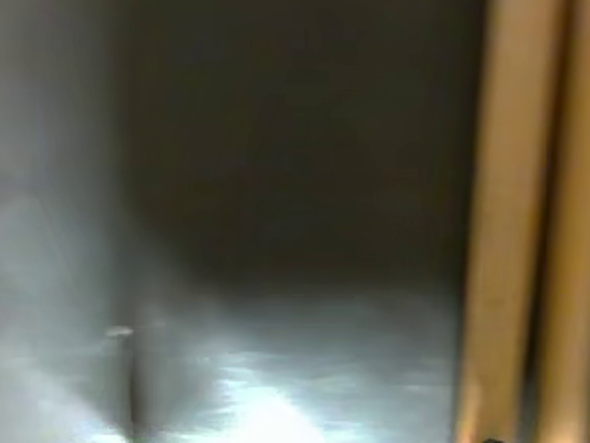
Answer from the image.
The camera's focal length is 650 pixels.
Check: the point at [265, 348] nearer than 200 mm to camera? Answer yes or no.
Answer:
Yes.
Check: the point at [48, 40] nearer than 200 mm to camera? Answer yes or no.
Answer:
Yes.
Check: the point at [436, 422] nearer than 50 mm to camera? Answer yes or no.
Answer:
No.
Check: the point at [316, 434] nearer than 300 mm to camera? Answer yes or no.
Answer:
Yes.
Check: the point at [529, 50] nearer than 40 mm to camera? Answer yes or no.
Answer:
No.
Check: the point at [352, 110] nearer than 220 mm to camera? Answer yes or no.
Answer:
Yes.
